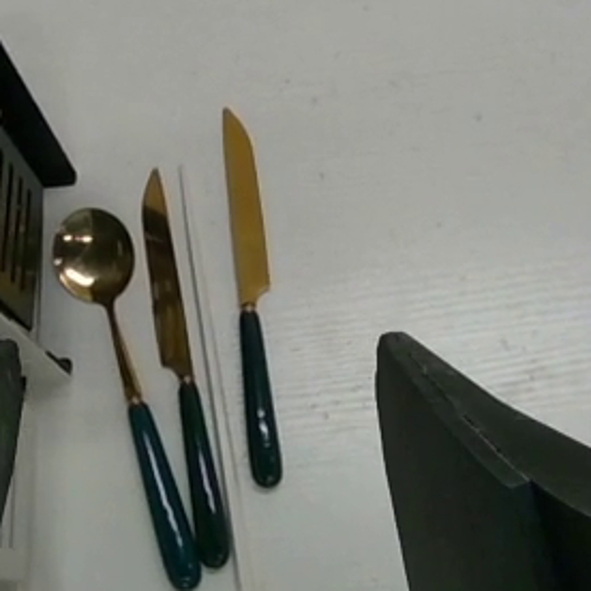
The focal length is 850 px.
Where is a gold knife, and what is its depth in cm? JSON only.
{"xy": [245, 191], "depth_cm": 42.9}
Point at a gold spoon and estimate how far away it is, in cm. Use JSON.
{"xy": [91, 249], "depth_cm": 41.4}
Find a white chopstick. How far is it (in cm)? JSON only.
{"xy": [245, 570], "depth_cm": 36.2}
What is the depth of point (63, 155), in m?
0.424
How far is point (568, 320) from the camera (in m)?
0.392
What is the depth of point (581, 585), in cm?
6.2
